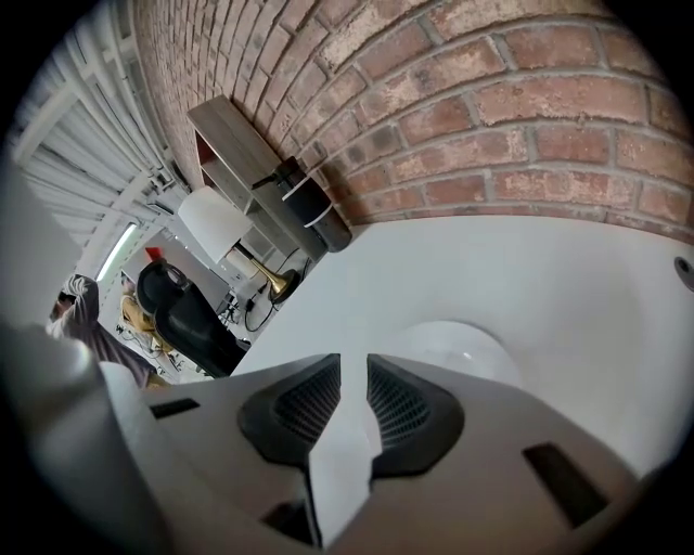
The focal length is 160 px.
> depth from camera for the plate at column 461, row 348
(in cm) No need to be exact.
13
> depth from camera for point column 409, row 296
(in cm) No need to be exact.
22
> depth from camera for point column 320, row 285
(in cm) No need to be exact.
37
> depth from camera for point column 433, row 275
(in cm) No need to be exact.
22
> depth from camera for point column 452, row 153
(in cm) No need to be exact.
19
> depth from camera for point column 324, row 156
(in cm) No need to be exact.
33
